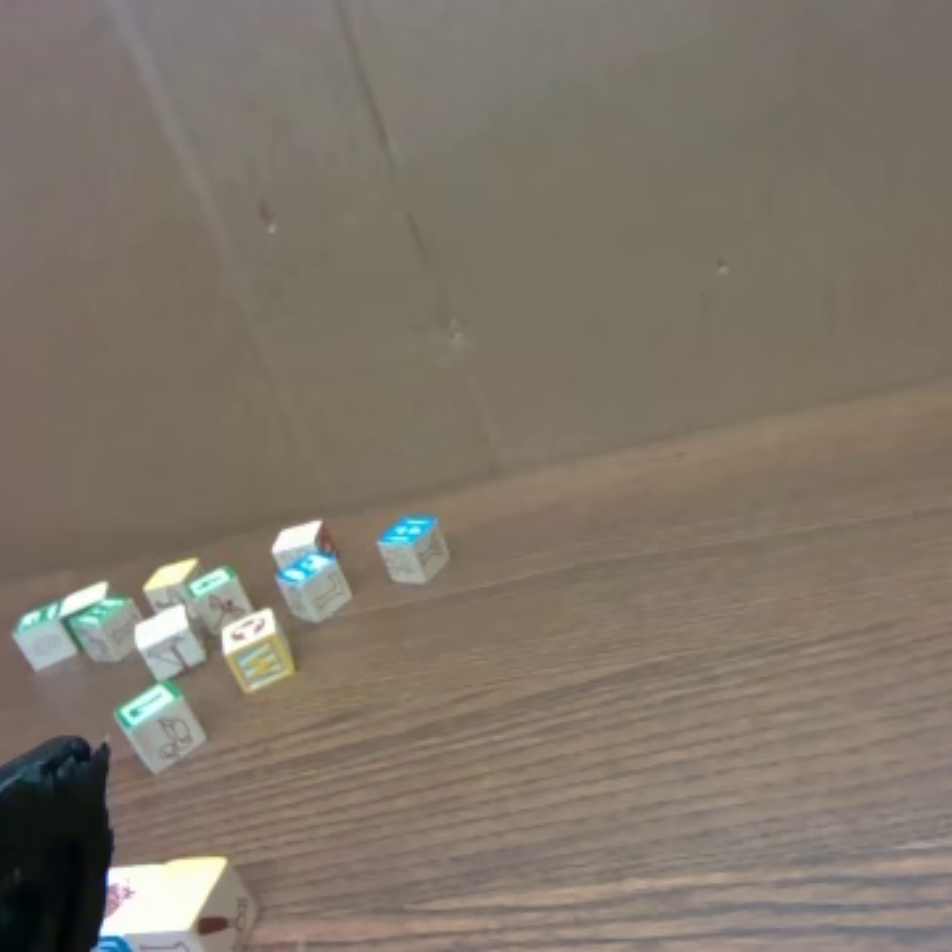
To be level with the soccer-ball block @ 159,725, the gripper must still advance 10.6 in.
To be in line with the soccer-ball block @ 159,725, the fingertips should slide 8.2 in to the left.
